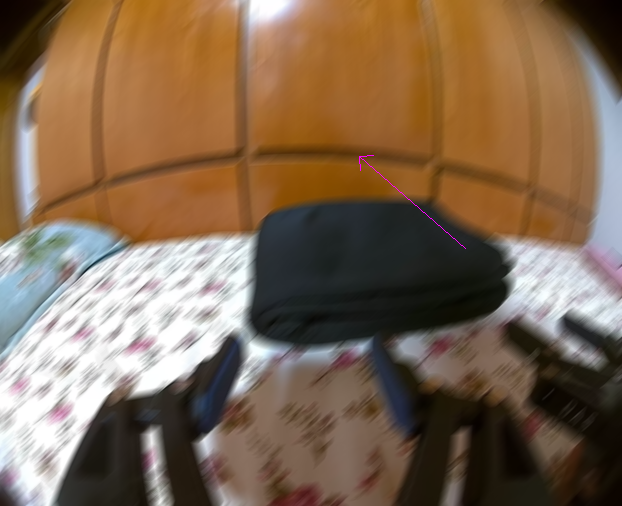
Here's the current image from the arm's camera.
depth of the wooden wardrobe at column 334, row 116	37.5 cm
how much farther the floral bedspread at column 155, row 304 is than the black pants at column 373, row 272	4.1 cm
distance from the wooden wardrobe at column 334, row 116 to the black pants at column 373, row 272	33.5 cm
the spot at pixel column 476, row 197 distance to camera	44.6 cm
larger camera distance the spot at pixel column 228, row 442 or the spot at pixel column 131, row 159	the spot at pixel column 131, row 159
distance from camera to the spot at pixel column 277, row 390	15.7 cm
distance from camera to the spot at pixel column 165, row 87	31.1 cm
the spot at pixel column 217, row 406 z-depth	6.8 cm
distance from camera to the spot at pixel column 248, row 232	48.0 cm
